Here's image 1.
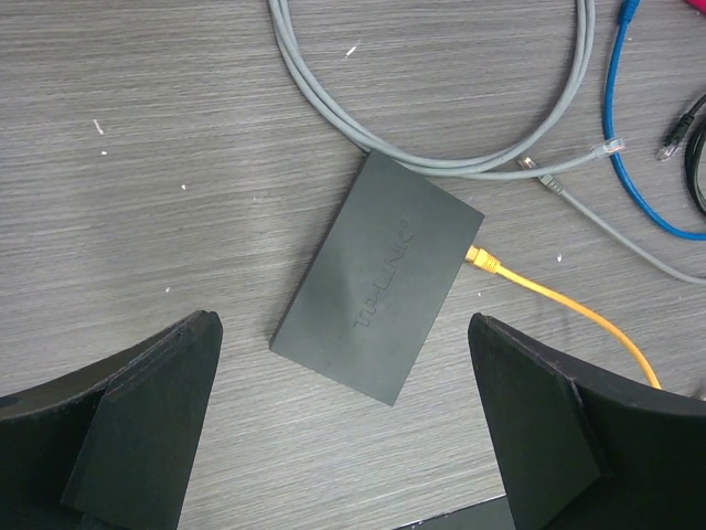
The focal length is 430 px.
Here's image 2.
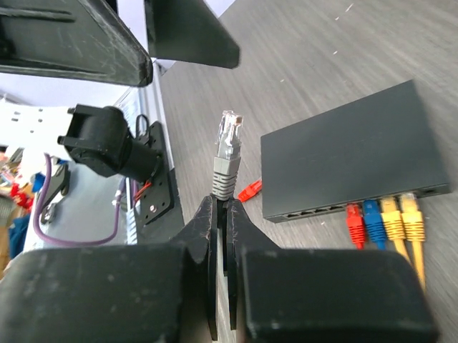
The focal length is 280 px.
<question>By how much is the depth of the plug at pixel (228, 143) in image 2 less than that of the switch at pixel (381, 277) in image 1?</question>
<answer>0.173m</answer>
